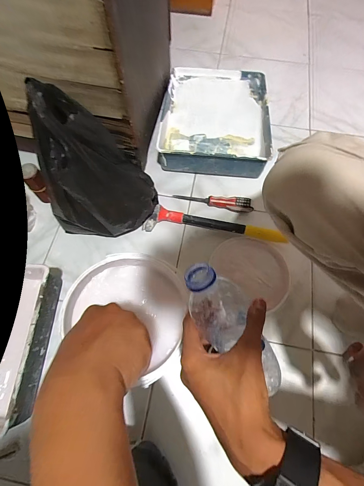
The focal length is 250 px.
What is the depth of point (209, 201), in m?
0.619
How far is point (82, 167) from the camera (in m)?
0.412
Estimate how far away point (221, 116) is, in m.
0.660
